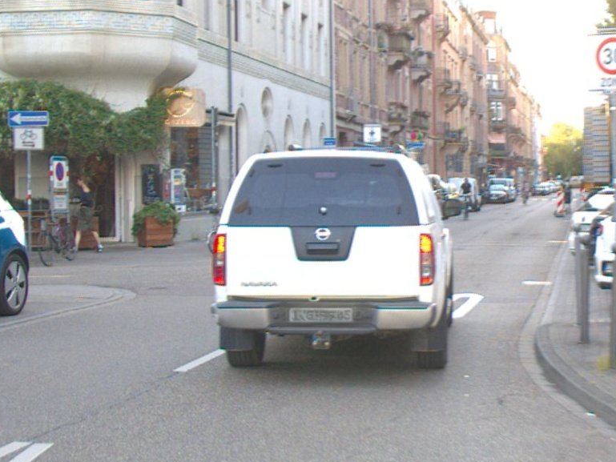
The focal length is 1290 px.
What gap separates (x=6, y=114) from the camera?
2909cm

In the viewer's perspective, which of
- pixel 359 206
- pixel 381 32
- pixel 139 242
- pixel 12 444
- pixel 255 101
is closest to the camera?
pixel 12 444

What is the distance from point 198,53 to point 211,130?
194 inches

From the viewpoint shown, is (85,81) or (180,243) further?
(180,243)

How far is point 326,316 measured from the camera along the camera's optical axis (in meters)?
9.77

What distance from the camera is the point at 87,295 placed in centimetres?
1823

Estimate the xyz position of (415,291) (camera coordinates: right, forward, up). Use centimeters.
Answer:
(80, 969, -43)

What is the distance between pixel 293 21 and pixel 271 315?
3735 centimetres

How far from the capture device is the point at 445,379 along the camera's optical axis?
1033cm

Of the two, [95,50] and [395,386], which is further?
[95,50]

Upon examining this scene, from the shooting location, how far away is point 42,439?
8111mm

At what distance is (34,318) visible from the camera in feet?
50.2

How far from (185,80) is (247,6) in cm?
860

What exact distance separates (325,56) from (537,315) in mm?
37152

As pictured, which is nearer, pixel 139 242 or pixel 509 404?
pixel 509 404

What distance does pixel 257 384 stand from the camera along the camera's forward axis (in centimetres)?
1016

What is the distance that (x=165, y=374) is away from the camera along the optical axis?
10.8 m

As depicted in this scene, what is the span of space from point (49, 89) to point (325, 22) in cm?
2385

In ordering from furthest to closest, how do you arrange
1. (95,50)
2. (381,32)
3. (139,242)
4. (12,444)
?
(381,32) → (139,242) → (95,50) → (12,444)

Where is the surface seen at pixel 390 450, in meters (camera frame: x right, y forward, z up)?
(0.48, 7.54, -1.21)

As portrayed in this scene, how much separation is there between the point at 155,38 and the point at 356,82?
2958 cm

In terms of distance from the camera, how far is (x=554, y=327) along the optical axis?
42.5ft

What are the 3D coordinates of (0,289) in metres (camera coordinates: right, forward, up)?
(-3.43, 15.02, -0.62)
